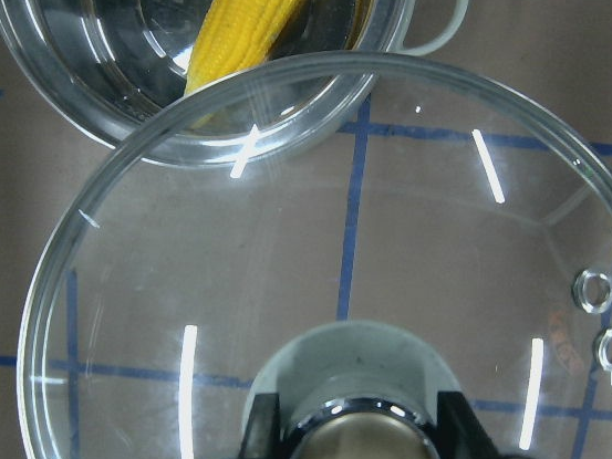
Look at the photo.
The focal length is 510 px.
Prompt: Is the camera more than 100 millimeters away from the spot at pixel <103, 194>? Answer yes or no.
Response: Yes

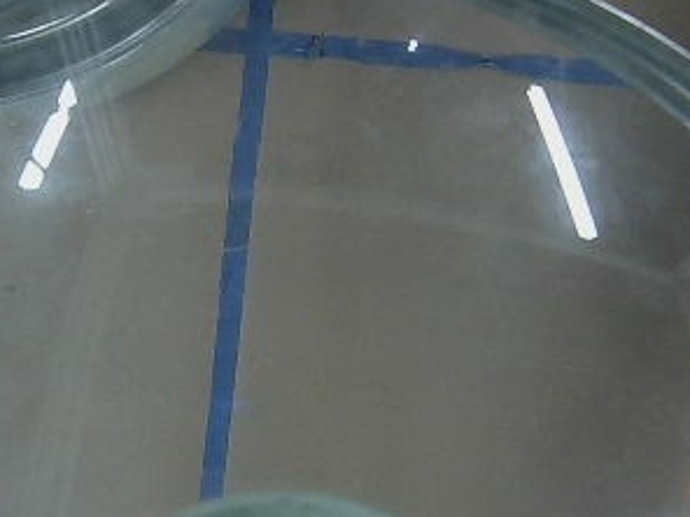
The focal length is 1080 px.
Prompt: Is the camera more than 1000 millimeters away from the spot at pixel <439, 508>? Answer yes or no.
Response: No

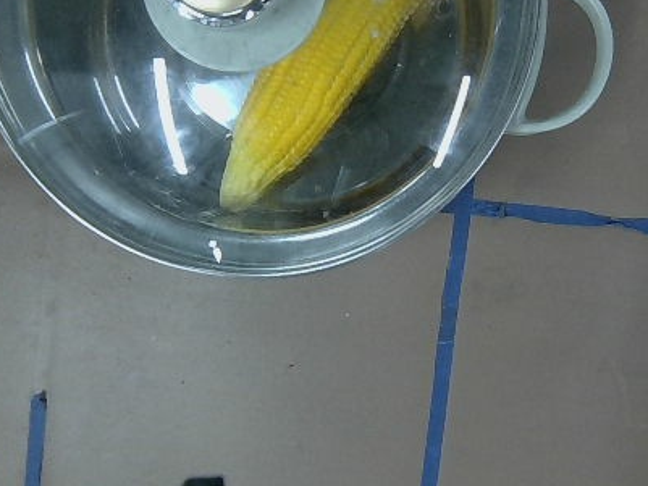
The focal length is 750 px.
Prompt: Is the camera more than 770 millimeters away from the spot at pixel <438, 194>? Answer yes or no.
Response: No

